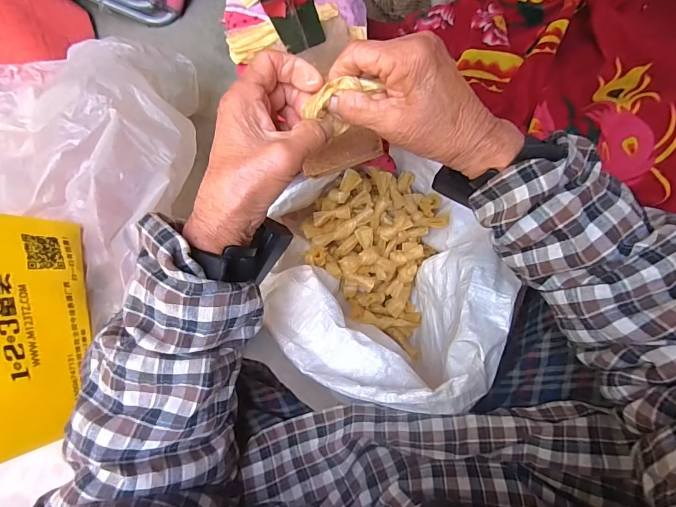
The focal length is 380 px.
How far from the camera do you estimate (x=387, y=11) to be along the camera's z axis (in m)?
0.712

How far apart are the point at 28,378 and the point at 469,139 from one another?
0.445 metres

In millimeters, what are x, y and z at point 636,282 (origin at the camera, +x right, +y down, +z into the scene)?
(178, 17, 225)

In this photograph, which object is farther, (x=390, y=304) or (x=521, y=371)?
(x=390, y=304)

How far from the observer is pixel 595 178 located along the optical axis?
0.230 meters

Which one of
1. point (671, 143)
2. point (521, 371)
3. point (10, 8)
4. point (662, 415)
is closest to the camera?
point (662, 415)

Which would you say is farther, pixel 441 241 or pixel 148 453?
pixel 441 241

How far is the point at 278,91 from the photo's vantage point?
275 millimetres

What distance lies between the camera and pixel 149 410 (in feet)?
0.779

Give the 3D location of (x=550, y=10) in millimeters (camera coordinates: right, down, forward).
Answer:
(283, -324, 505)

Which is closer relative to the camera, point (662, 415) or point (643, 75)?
point (662, 415)

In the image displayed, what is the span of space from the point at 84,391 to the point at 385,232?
335mm

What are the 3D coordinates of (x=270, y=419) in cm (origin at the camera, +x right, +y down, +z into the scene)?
(-6.1, 15.1, 34.5)

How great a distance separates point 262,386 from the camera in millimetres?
354

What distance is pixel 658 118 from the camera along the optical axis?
16.86 inches

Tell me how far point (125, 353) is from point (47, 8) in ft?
2.878

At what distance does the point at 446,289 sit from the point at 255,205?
23.9 centimetres

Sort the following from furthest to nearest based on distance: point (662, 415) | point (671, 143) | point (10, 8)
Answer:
point (10, 8) > point (671, 143) > point (662, 415)

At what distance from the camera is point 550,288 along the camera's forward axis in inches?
10.19

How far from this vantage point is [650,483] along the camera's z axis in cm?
21.0

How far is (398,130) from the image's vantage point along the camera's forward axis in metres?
0.250

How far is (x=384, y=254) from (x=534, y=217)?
0.254 meters

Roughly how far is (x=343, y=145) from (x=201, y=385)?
23.8 cm
